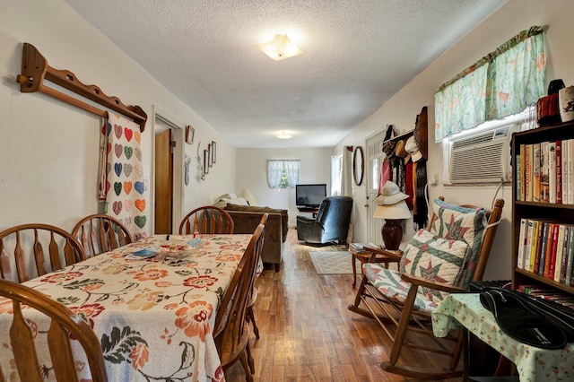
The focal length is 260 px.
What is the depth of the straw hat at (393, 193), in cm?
264.5
